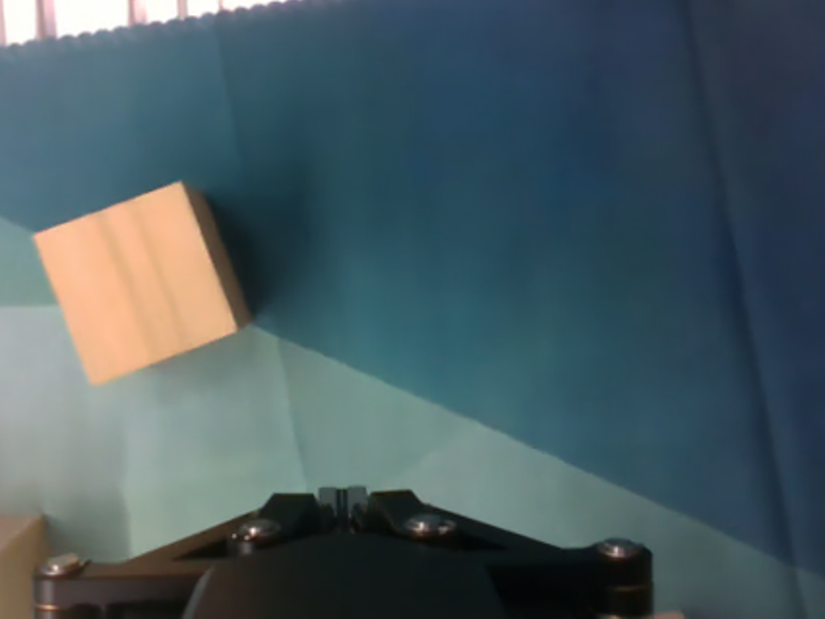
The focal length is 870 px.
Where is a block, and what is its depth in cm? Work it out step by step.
Pixel: (134, 258)
Endpoints: (115, 206), (171, 354)
Size in pixels = √((171 − 115)² + (354 − 206)²) = 158 px
Real size ≈ 5.9 cm
Distance from the camera = focal length × real size ÷ size in pixels = 870 × 5.9 ÷ 158 = 32.5 cm
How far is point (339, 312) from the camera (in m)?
0.385
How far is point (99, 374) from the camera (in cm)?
32.4
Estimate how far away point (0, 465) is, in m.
0.381
